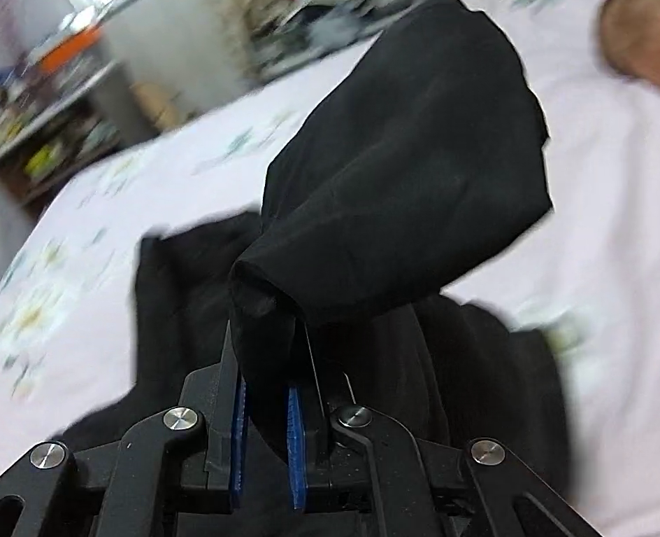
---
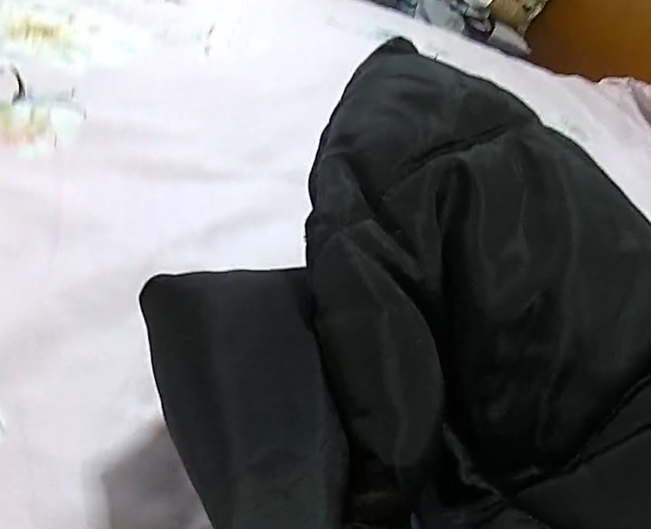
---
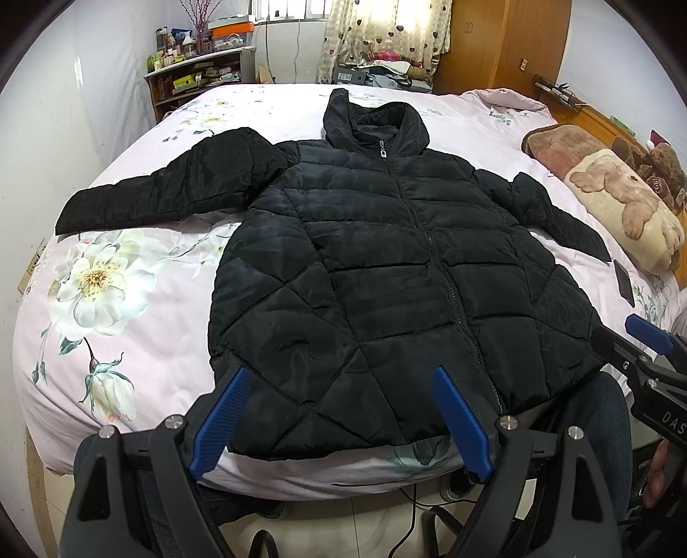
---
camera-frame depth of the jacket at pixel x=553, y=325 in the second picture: 10.1 centimetres
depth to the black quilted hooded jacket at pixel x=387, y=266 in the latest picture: 29.3 centimetres
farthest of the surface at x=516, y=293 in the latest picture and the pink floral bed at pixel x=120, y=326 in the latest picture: the surface at x=516, y=293 in the latest picture
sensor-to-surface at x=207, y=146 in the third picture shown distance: 32.8 centimetres
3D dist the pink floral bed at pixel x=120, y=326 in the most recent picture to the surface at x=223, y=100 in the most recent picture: 93.1 centimetres
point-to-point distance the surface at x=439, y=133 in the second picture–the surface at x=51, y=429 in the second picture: 16.9 centimetres
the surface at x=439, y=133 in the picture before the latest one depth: 12.4 centimetres
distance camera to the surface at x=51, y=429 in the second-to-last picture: 16.6 centimetres
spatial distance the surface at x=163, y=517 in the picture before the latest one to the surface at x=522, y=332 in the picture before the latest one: 14.0 centimetres
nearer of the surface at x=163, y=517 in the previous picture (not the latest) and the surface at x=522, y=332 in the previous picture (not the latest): the surface at x=522, y=332 in the previous picture (not the latest)
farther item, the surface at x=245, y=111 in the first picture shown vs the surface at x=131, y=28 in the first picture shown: the surface at x=131, y=28 in the first picture shown
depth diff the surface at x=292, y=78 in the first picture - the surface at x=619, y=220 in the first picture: 68.1 centimetres
